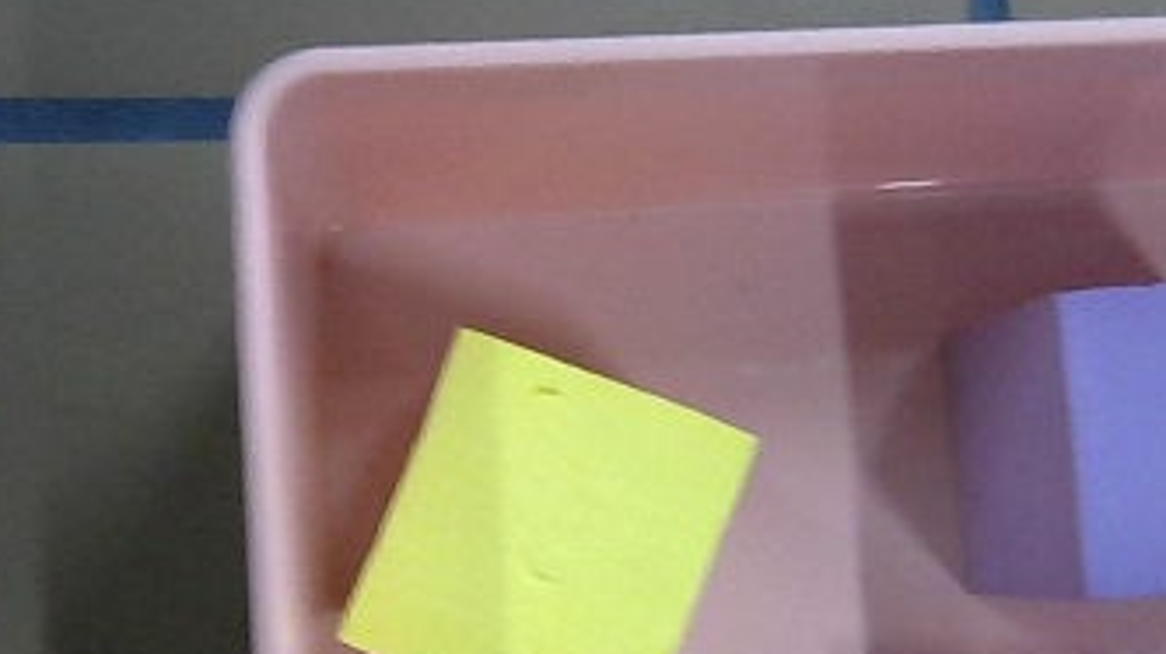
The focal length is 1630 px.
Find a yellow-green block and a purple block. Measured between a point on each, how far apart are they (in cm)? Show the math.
Yellow-green block: at (561, 505), depth: about 30.3 cm
Purple block: at (1160, 442), depth: about 31.5 cm
Difference across the image: about 11.7 cm
Depth difference = 31.5 - 30.3 = 1.2 cm
Straight-line distance = sqrt(difference across the image^2 + depth difference^2) = sqrt(11.7^2 + 1.2^2) = 11.8 cm
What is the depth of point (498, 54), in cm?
26.7
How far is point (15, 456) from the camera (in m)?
0.356
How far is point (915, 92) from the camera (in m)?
0.302
